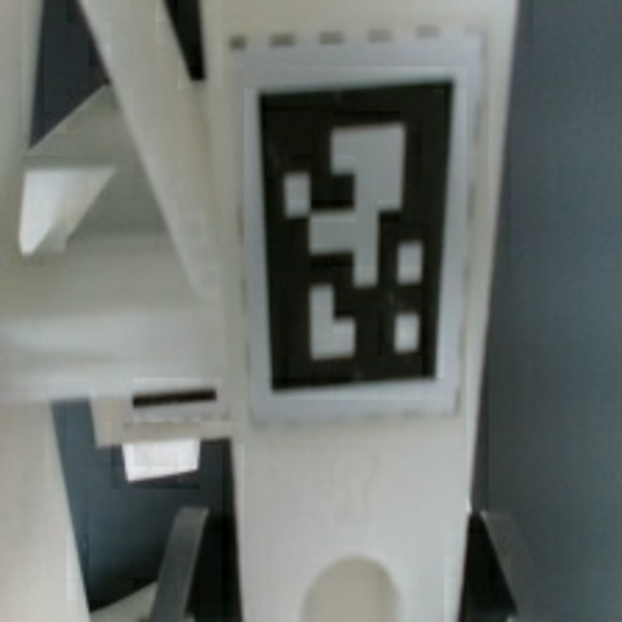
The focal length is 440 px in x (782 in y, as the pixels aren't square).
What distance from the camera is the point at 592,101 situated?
193 millimetres

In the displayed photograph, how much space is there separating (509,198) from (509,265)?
1.9 centimetres

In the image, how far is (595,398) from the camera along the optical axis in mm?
229

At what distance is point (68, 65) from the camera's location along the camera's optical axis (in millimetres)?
180

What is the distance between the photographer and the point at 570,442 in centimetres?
23.6

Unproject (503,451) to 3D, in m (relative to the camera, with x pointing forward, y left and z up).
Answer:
(0.235, -0.101, -0.044)

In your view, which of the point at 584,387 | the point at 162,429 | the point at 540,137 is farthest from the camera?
the point at 584,387

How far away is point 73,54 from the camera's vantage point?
179 mm

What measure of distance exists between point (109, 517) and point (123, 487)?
0.015m

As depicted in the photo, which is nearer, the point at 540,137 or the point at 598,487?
the point at 540,137

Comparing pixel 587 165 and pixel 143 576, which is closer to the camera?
pixel 587 165

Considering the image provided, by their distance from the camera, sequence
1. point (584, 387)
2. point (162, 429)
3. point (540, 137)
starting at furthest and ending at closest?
point (584, 387) → point (540, 137) → point (162, 429)

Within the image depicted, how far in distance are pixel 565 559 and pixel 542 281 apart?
0.104 m

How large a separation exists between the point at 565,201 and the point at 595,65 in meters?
0.035

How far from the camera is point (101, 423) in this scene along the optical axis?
103 mm

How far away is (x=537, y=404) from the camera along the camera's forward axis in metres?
0.229

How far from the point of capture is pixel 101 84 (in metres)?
0.183

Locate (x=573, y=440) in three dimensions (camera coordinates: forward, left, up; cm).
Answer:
(23.5, -13.8, -4.0)

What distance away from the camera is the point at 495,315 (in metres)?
0.216

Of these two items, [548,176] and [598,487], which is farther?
[598,487]

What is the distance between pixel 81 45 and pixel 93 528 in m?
0.144

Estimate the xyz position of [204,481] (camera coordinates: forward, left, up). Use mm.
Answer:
(235, 60, -53)

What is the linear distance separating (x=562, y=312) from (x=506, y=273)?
32 millimetres
